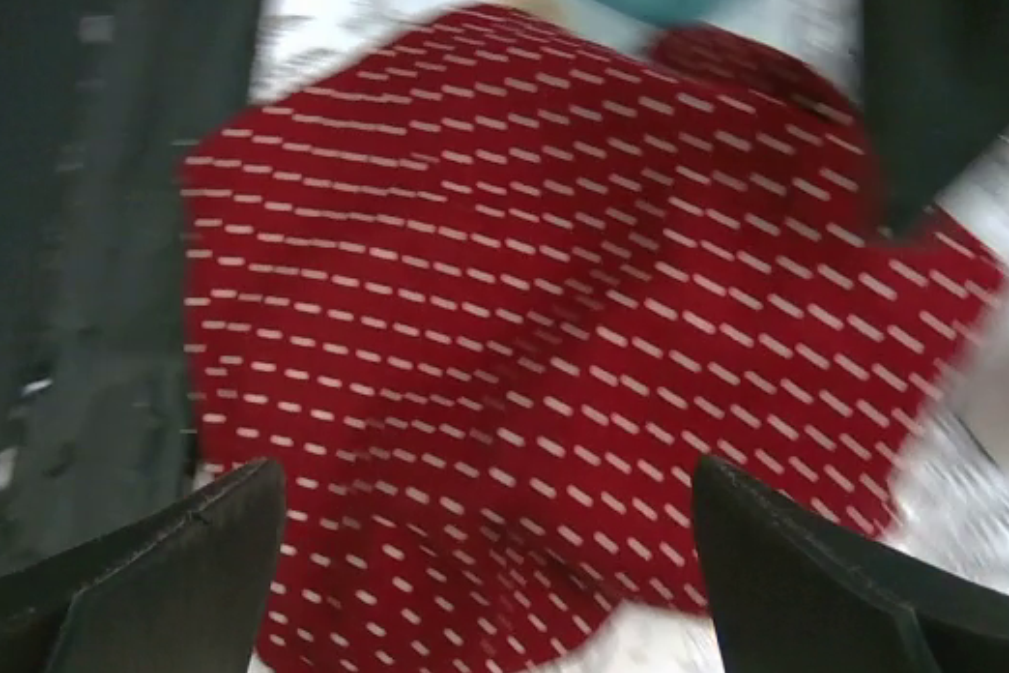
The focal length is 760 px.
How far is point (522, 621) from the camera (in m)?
0.27
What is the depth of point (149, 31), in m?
0.32
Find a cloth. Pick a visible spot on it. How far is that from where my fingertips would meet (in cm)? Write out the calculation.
Where the fingertips would meet: at (486, 477), depth ≈ 14.9 cm
Cloth: at (517, 265), depth ≈ 28.8 cm
Ahead = object depth - fingertip depth = 28.8 - 14.9 = 13.9 cm
Right of the fingertips ≈ 1.0 cm
Down from the fingertips ≈ -6.2 cm
Distance = sqrt(ahead^2 + right^2 + down^2) = sqrt(13.9^2 + 1.0^2 + (-6.2)^2) = 15.3 cm
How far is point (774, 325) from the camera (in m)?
0.28
